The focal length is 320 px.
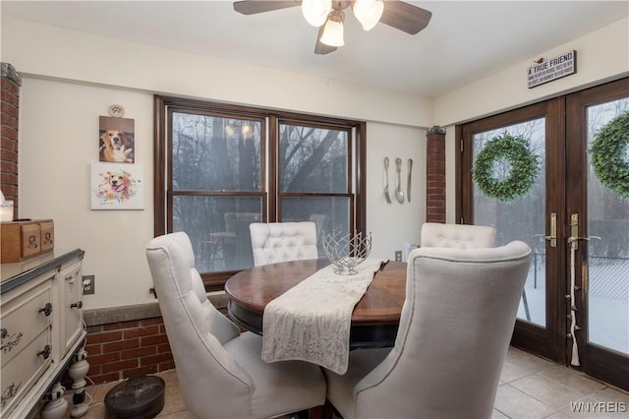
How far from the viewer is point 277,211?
3.05 metres

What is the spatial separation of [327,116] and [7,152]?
2446 mm

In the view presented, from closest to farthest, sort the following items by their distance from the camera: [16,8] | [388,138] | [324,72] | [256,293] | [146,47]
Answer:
[256,293]
[16,8]
[146,47]
[324,72]
[388,138]

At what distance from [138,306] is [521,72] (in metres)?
3.68

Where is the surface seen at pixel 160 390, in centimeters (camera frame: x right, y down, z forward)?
(-95, 112, 198)

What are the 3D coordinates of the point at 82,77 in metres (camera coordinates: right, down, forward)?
(-1.63, -0.93, 2.24)

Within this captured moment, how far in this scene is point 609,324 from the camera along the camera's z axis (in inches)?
90.0

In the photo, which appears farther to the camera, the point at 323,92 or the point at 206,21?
the point at 323,92

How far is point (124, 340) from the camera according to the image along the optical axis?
2381 mm

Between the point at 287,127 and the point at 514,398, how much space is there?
9.14ft

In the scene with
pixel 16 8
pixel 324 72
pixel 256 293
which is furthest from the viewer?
pixel 324 72

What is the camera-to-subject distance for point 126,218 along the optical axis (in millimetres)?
2426

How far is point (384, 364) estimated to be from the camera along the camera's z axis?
1135mm

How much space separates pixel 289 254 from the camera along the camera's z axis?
2596 millimetres

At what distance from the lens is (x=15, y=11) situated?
2.02 metres

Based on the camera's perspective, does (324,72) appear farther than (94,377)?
Yes

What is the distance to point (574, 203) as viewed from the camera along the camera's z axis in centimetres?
247

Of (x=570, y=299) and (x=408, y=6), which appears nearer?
(x=408, y=6)

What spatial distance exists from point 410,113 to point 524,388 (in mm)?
2705

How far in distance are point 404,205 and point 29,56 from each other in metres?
3.43

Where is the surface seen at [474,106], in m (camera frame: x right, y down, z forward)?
(1.61, -1.03, 3.21)

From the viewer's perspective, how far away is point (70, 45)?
222 cm

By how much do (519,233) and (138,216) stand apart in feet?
10.7
